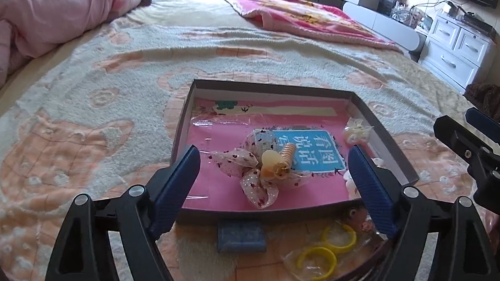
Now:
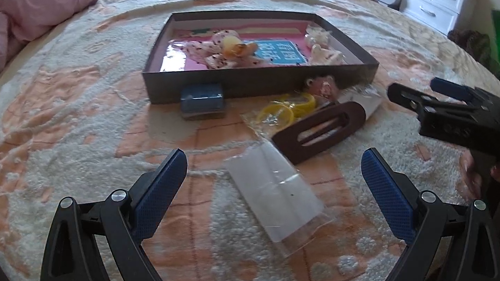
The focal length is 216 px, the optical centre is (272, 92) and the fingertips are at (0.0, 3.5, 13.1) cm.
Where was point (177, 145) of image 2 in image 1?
out of view
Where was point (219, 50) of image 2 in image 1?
[255, 164]
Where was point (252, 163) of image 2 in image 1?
out of view
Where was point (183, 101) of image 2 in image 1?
[221, 243]
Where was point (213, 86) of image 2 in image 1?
[252, 224]
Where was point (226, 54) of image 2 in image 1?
[264, 172]
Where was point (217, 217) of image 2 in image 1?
out of view
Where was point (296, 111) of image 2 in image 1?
[338, 255]
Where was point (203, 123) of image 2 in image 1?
[240, 261]
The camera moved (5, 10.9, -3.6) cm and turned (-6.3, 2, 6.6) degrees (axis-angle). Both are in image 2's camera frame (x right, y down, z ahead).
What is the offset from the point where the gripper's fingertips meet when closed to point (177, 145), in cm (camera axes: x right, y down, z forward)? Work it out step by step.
Same point in image 1: out of view, so can't triangulate
Depth by eye ≈ 17.1 cm
Right of the camera ≈ -8.3 cm
Down from the camera ≈ 4.6 cm
From the fingertips = (right, down, depth) - fingertips = (-8.3, 4.6, 17.1) - (0.0, 3.5, 13.1) = (-8.3, 1.1, 4.0) cm
Between the fingers? no
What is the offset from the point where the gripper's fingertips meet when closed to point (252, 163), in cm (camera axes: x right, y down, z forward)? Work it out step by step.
Same point in image 1: out of view, so can't triangulate
Depth by eye ≈ 15.1 cm
Right of the camera ≈ -1.5 cm
Down from the camera ≈ 5.2 cm
From the fingertips = (right, down, depth) - fingertips = (-1.5, 5.2, 15.1) - (0.0, 3.5, 13.1) = (-1.5, 1.7, 2.0) cm
Between the fingers? no
